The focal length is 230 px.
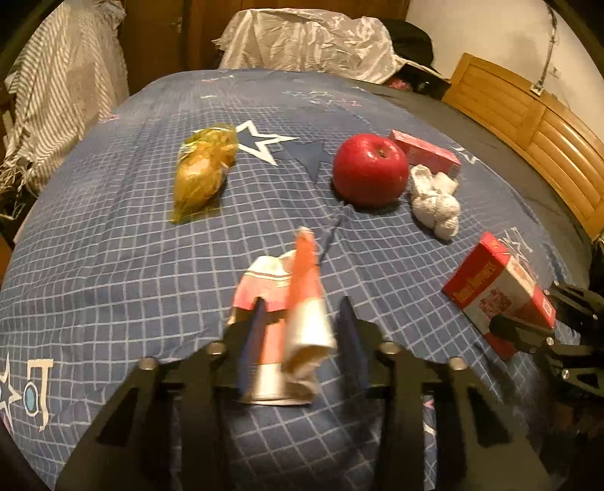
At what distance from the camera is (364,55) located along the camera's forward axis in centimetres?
107.2

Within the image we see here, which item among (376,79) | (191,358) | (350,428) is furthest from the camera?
(376,79)

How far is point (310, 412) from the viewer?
0.100m

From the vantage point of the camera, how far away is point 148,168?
210 mm

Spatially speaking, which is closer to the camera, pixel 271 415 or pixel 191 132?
pixel 271 415

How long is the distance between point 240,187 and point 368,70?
152.9 centimetres

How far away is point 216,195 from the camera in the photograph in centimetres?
19.5

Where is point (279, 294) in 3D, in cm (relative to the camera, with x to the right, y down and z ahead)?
(-1.4, 2.5, 13.1)

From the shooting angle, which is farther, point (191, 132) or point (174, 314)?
point (191, 132)

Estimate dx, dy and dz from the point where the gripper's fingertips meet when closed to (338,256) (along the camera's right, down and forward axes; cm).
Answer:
(2.6, -3.1, 4.3)

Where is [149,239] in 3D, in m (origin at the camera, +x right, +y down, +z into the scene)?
(-0.121, -0.009, 0.152)

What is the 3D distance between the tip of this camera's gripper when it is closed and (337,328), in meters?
0.022

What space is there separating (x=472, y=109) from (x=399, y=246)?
5.513 feet

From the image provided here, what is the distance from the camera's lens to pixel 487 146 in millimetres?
659

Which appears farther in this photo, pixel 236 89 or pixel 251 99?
pixel 236 89

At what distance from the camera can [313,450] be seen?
0.085 metres

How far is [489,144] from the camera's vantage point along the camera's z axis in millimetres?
695

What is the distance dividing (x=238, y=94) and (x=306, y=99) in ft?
0.540

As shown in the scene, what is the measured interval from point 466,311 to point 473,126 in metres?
1.307

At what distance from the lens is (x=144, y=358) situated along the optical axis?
0.065 metres

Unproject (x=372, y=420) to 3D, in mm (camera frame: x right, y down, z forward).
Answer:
(37, 93, 98)

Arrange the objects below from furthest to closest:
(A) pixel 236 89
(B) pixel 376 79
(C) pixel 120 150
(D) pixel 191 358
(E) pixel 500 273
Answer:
(B) pixel 376 79 > (A) pixel 236 89 > (C) pixel 120 150 > (E) pixel 500 273 > (D) pixel 191 358

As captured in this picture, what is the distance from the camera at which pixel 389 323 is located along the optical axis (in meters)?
0.143

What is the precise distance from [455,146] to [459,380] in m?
0.658

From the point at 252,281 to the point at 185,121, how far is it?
33.5 centimetres

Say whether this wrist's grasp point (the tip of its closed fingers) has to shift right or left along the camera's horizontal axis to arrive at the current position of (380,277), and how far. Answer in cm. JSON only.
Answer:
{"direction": "right", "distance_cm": 5.7}

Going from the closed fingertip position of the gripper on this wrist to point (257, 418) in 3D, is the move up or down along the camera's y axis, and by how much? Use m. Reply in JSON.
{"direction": "down", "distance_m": 0.050}
